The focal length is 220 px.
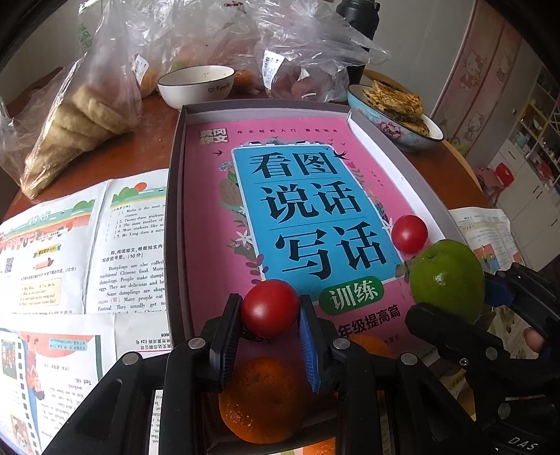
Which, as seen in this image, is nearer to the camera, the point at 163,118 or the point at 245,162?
the point at 245,162

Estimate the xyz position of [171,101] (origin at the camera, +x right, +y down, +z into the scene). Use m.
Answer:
(-0.143, -0.174, 0.243)

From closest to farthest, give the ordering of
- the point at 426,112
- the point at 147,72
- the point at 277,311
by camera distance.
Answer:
the point at 277,311 < the point at 147,72 < the point at 426,112

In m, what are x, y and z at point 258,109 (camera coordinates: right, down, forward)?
(-0.025, -0.147, 0.250)

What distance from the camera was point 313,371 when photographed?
0.071m

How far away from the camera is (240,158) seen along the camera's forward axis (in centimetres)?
21.0

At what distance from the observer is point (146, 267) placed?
141 mm

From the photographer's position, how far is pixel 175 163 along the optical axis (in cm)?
16.2

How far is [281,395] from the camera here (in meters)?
0.072

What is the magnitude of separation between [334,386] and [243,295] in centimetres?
8.1

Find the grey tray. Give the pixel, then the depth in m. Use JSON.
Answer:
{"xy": [175, 197], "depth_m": 0.148}

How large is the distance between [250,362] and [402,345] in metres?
0.107

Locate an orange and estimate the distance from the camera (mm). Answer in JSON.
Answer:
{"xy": [262, 398], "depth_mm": 69}

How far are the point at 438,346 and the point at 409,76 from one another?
58.79 inches

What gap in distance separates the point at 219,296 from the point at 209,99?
0.251 meters

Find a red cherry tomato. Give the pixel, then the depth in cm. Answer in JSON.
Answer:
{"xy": [269, 307], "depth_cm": 10.1}

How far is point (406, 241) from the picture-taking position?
0.506 feet

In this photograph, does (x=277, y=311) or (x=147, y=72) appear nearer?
(x=277, y=311)

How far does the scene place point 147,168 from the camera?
20.4cm

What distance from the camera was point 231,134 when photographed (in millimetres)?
234
